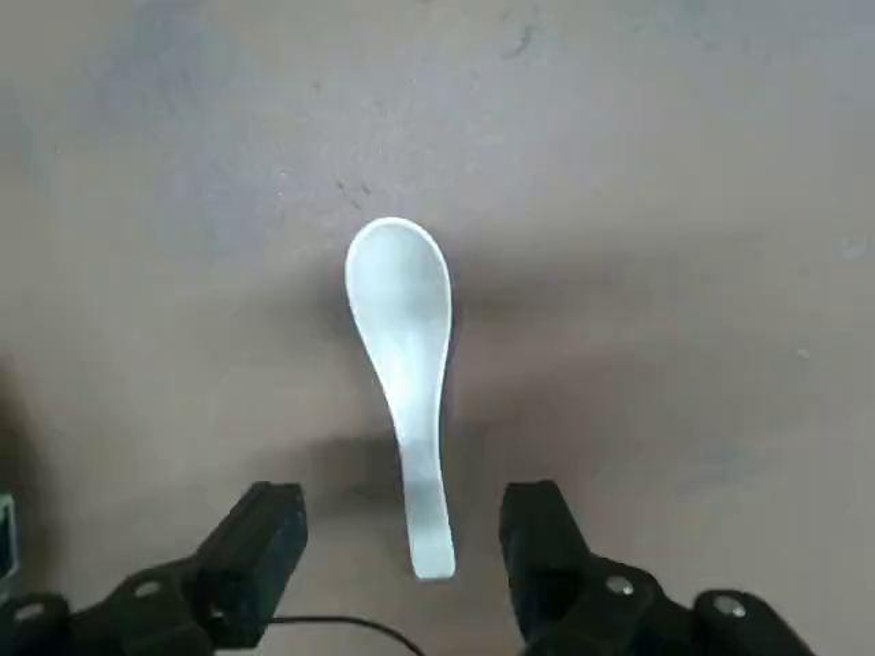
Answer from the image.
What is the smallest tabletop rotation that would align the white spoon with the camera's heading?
7°
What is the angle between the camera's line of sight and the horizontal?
79°
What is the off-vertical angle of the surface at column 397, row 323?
88°
